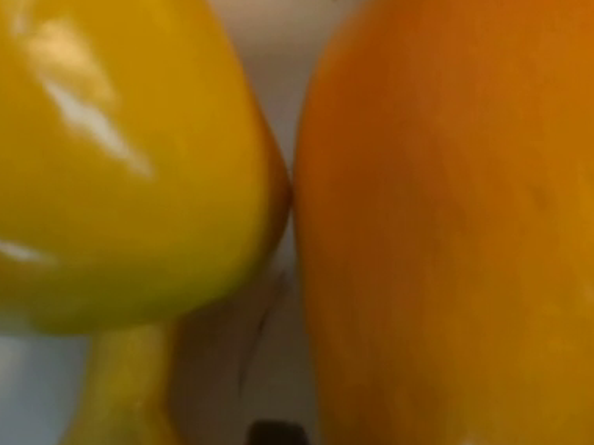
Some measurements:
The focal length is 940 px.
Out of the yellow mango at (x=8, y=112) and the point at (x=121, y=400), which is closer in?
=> the yellow mango at (x=8, y=112)
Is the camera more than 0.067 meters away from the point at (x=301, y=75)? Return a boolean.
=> true
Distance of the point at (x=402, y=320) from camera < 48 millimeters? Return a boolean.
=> false
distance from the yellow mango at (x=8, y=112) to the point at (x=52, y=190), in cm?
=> approx. 0.9 centimeters
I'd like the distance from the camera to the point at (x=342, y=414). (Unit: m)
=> approx. 0.113 meters
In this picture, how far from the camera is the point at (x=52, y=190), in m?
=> approx. 0.095 meters
